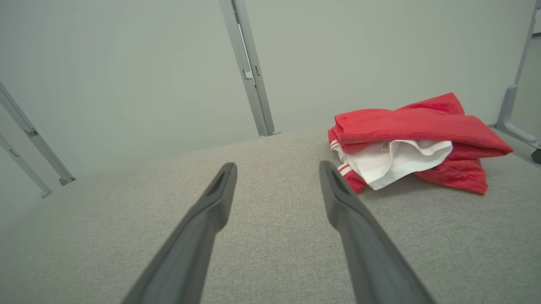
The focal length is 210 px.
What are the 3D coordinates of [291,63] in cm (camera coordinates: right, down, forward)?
(7.2, -29.8, 70.7)

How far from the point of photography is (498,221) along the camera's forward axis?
20.1 centimetres

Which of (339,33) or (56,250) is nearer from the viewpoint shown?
(56,250)

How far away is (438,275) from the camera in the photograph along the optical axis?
0.182m

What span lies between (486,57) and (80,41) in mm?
1395

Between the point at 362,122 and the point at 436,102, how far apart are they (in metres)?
0.128

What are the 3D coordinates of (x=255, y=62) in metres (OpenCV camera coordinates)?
(-0.053, -0.301, 0.708)

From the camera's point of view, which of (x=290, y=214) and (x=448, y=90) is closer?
(x=290, y=214)

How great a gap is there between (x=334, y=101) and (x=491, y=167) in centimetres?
54.1

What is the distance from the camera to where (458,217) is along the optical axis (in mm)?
218

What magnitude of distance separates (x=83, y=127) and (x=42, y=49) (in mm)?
303

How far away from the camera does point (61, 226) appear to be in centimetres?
39.1

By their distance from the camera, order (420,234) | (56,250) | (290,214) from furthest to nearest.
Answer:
(56,250) > (290,214) > (420,234)

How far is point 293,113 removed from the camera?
2.586ft

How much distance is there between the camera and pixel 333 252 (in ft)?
0.720

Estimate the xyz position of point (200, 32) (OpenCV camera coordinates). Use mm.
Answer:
(-228, -383, 665)

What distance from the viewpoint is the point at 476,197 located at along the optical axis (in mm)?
231

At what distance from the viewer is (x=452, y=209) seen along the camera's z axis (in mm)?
226

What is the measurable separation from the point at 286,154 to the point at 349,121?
0.421 feet

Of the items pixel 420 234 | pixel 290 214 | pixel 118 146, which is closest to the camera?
pixel 420 234

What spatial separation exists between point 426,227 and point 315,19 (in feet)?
2.142

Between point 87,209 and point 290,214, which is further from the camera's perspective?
point 87,209

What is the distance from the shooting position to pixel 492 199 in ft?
0.734
